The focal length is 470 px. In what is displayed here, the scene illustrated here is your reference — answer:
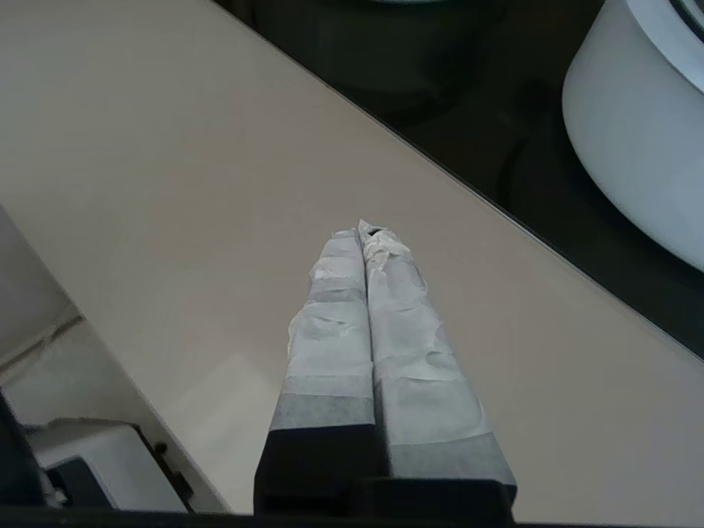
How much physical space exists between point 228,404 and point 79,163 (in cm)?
22.1

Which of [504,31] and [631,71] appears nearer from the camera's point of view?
[631,71]

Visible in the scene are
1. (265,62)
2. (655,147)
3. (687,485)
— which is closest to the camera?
(687,485)

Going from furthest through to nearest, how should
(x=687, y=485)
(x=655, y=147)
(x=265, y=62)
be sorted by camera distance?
1. (x=265, y=62)
2. (x=655, y=147)
3. (x=687, y=485)

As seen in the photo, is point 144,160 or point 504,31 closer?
point 144,160

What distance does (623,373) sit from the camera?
284mm

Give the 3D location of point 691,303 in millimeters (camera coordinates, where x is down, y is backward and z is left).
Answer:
(26, -310, -216)

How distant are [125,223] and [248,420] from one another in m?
0.164

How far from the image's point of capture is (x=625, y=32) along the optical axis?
0.315 metres

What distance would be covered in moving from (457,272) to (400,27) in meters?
0.271

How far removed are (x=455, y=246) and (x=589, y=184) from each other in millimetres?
121

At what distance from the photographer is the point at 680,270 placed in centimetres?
32.3

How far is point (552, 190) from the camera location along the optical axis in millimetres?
353

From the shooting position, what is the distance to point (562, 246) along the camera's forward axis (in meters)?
0.327

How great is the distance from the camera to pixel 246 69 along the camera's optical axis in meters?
0.407

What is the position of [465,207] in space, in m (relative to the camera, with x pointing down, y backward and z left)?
(-0.040, -0.341, -0.080)

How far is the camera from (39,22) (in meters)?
0.424

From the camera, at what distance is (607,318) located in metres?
0.302

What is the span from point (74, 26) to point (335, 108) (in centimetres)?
26.7

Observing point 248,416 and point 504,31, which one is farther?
point 504,31

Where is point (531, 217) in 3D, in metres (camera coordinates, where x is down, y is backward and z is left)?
(-0.033, -0.338, -0.125)

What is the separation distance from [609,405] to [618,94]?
0.203 metres

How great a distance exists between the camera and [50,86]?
382 millimetres
